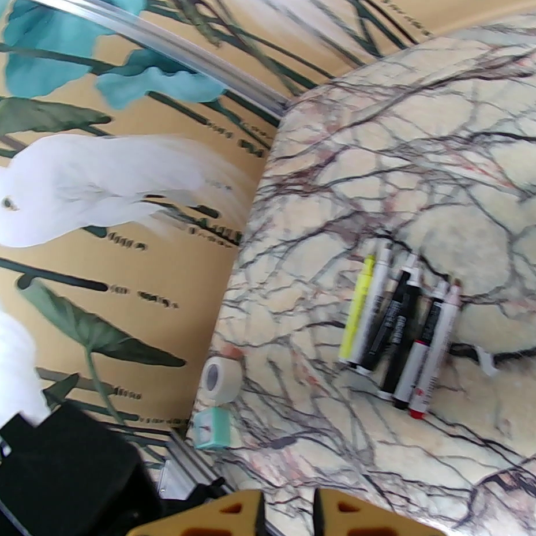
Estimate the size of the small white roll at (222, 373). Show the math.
Physical size ≈ 7.2 cm
Opposite edges: (215, 403), (227, 357)
Apparent size = √((227 − 215)² + (403 − 357)²) = 48 px
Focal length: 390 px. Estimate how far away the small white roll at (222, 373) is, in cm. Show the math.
Distance = focal length × physical size ÷ apparent size = 390 × 7.2 ÷ 48 = 58.5 cm
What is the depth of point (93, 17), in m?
0.543
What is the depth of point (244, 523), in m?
0.068
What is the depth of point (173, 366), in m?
0.720
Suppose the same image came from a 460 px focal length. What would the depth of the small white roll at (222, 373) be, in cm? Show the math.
Distance = focal length × physical size ÷ apparent size = 460 × 7.2 ÷ 48 = 69.0 cm
